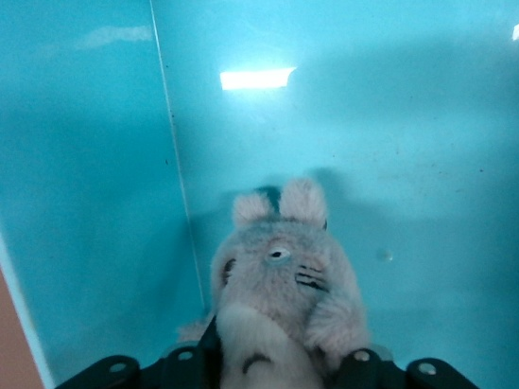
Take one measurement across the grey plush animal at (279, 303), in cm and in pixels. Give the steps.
Physical size ≈ 5.3 cm
Opposite edges: (215, 309), (360, 296)
Size in the image = √((360 - 215)² + (309 - 296)²) = 146 px
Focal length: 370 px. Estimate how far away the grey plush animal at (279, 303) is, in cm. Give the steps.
Distance from the camera = focal length · physical size / size in the image = 370 · 5.3 / 146 = 13.4 cm
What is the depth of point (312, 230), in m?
0.153
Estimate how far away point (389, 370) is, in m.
0.115
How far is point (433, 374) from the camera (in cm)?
10.7
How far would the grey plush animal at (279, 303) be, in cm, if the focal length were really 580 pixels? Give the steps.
Distance from the camera = focal length · physical size / size in the image = 580 · 5.3 / 146 = 21.1 cm
